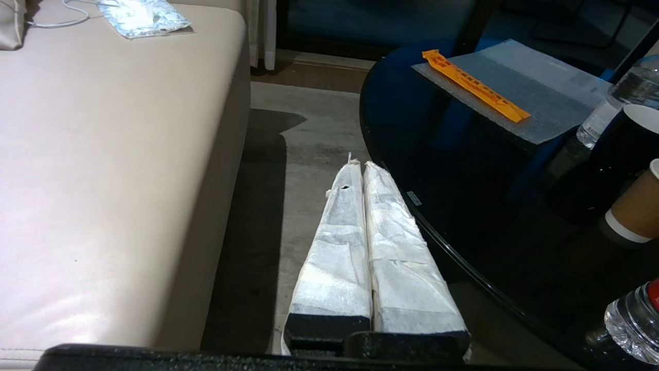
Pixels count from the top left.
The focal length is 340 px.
Relative to the camera, the surface at (36,139) sits at a depth of 414 millimeters.
Relative to the camera, the surface at (68,212) sits at a depth of 355 millimeters.
Relative to the camera, the surface at (622,238) sits at a depth of 459 millimeters.
Relative to the camera, the surface at (327,31) sits at a depth of 1628 millimeters.
Relative to the camera, the surface at (298,186) sits at a depth of 1040 millimeters.
